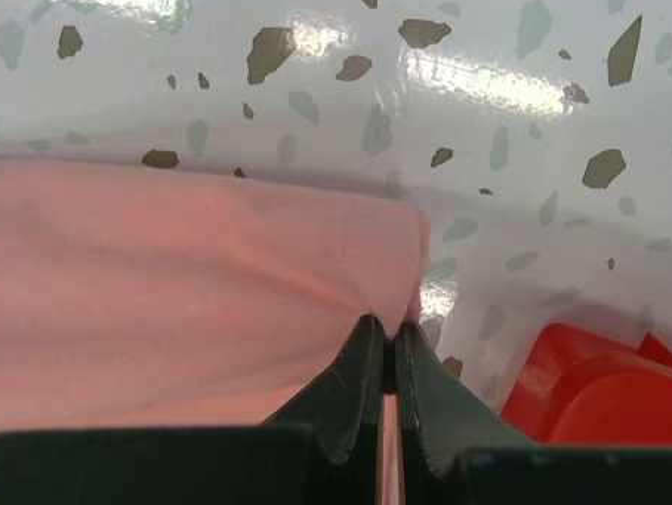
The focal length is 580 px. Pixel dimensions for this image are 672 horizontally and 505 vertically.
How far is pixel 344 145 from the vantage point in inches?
9.08

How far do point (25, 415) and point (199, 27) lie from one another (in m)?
0.169

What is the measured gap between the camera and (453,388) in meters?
0.091

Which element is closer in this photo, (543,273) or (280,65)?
(280,65)

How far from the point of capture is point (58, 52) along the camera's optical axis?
22.5 centimetres

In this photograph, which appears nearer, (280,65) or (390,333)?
(390,333)

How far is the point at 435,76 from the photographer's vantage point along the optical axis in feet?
0.725

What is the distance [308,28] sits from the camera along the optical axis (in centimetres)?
21.8

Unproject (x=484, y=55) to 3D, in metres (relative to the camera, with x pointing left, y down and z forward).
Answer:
(-0.057, -0.075, 0.218)

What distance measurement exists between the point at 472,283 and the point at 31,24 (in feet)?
0.644

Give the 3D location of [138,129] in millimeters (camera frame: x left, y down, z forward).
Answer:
(76, -47, 233)

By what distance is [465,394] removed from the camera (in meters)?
0.089

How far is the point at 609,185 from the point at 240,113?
151 millimetres

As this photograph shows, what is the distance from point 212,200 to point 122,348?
7.1 cm

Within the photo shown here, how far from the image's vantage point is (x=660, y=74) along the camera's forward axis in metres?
0.216

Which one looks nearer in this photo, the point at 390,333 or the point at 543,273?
the point at 390,333

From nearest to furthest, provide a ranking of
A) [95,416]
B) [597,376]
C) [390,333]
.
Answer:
[390,333]
[597,376]
[95,416]

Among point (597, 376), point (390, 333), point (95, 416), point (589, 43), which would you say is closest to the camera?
point (390, 333)

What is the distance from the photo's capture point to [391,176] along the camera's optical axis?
234mm

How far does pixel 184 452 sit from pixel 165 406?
218 millimetres

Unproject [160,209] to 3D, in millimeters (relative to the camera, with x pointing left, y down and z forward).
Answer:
(65, -16, 225)

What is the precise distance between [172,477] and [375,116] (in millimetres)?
206

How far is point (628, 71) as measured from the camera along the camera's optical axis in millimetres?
216
